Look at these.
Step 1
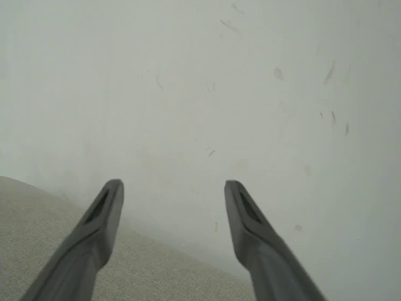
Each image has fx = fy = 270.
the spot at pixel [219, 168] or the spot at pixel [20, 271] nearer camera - The spot at pixel [20, 271]
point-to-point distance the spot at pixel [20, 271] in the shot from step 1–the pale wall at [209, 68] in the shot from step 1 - 363 mm
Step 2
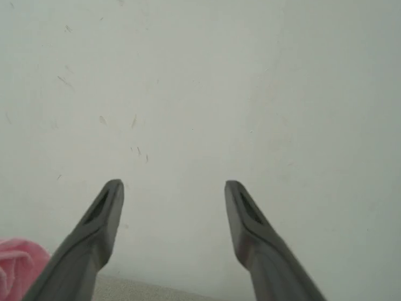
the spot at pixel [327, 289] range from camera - 551 mm
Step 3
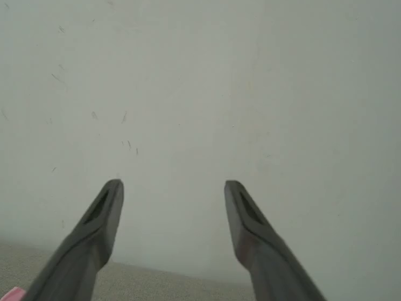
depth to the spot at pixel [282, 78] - 524 mm
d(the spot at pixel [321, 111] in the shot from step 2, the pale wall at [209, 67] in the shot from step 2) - 209 mm
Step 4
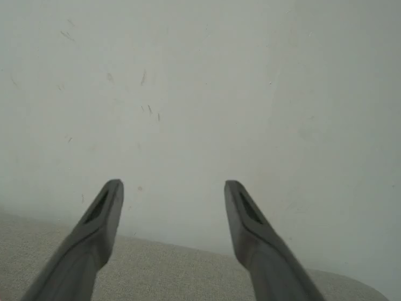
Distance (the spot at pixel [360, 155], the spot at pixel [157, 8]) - 432 mm
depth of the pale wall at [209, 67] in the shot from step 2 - 479 mm
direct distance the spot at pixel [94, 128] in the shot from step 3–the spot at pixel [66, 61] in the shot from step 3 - 145 mm
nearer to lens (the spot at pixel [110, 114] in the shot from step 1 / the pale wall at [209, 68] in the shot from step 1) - The pale wall at [209, 68] in the shot from step 1
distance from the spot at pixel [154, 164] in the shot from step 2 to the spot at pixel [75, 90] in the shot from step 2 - 212 mm
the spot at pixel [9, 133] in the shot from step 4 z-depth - 528 mm
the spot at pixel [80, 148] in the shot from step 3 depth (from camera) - 551 mm
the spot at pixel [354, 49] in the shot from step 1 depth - 329 mm
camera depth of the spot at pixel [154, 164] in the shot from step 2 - 516 mm
